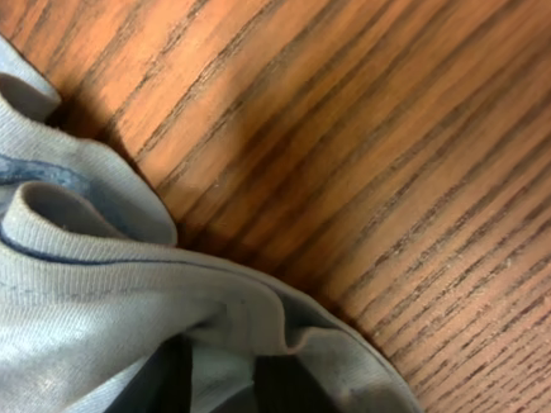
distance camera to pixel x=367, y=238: 9.0 cm
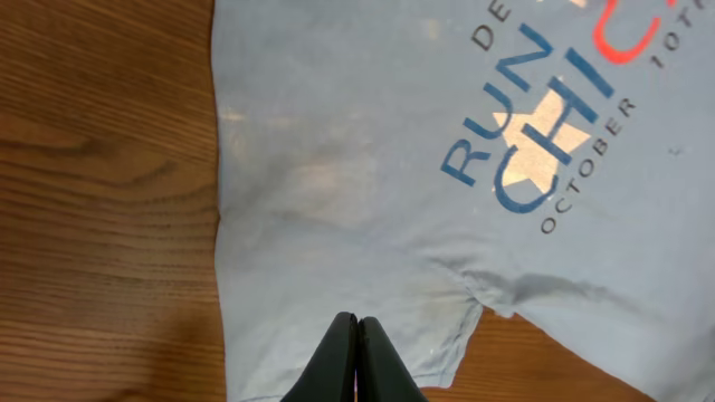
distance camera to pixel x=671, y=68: 27.0 cm
